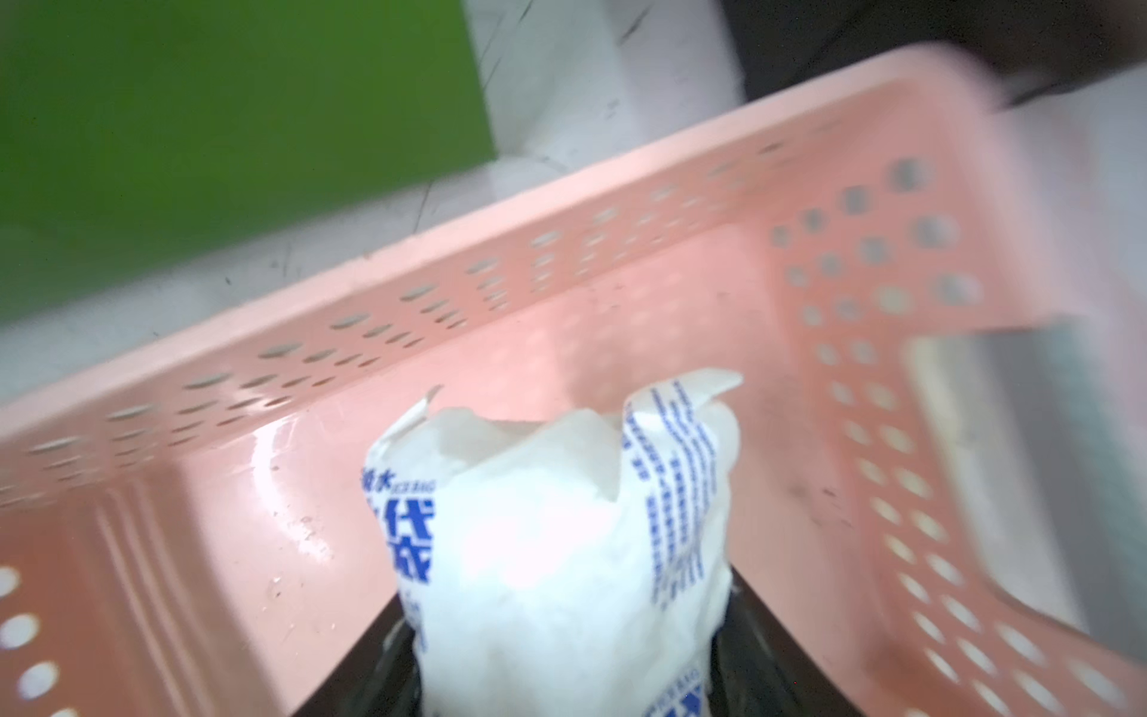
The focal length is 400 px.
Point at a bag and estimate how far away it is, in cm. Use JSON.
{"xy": [555, 529], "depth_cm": 6.0}
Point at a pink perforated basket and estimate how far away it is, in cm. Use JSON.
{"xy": [197, 576], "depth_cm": 14.4}
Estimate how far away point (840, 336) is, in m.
0.14
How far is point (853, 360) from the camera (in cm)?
13.9
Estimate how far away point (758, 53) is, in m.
0.15
